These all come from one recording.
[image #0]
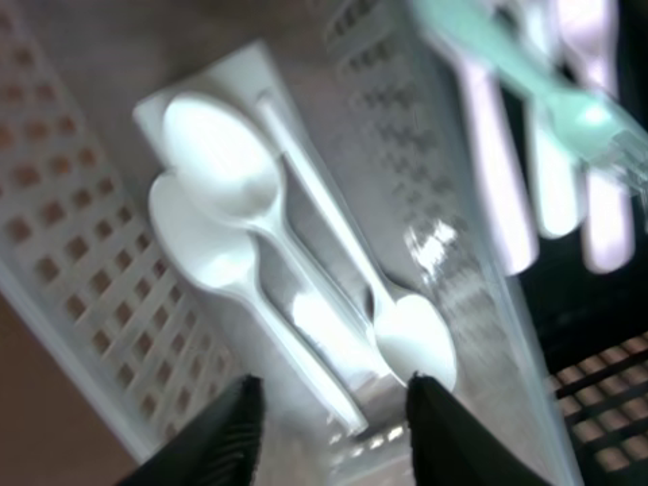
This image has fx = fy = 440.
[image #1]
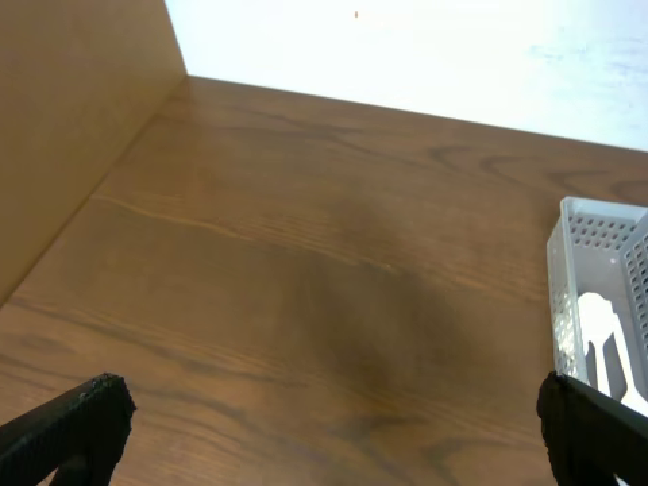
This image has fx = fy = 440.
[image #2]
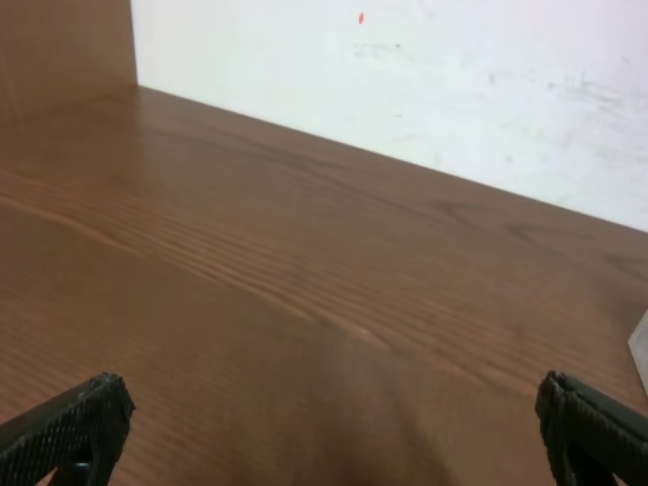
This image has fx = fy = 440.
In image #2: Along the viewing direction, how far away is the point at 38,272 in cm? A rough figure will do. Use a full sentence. The depth at the point at 38,272 is 34 centimeters.
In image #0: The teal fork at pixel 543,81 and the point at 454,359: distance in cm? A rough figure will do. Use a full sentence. The distance from the teal fork at pixel 543,81 to the point at 454,359 is 14 centimeters.
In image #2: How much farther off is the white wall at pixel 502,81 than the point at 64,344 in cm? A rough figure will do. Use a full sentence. Relative to the point at 64,344, the white wall at pixel 502,81 is further back by 23 centimeters.
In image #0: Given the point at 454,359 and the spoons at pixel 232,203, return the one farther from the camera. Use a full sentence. Looking at the point at 454,359 and the spoons at pixel 232,203, the one further back is the point at 454,359.
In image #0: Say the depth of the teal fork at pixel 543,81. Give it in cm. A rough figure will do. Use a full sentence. The camera is separated from the teal fork at pixel 543,81 by 18 centimeters.
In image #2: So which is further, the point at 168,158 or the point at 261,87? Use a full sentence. Out of the point at 168,158 and the point at 261,87, the one further from the camera is the point at 261,87.
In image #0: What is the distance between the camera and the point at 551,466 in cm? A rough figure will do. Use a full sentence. Looking through the camera, the point at 551,466 is about 15 centimeters away.
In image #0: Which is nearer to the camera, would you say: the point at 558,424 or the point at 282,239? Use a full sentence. Between the point at 558,424 and the point at 282,239, the one more in the foreground is the point at 558,424.
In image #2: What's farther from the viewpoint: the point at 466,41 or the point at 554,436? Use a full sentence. Of the point at 466,41 and the point at 554,436, the one sitting further away is the point at 466,41.
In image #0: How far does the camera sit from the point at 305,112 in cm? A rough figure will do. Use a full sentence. From where the picture was taken, the point at 305,112 is about 19 centimeters away.
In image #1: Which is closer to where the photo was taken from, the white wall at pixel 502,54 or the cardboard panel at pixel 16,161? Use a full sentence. Measured from the camera, the closer of the white wall at pixel 502,54 and the cardboard panel at pixel 16,161 is the cardboard panel.
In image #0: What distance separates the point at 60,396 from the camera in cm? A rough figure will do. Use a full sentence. From the look of it, the point at 60,396 is 22 centimeters from the camera.
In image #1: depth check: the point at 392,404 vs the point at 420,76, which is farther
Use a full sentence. Between the point at 420,76 and the point at 392,404, the one that lies farther from the camera is the point at 420,76.
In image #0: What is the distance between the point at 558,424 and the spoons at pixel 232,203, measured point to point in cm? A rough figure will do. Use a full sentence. The actual distance between the point at 558,424 and the spoons at pixel 232,203 is close to 15 centimeters.
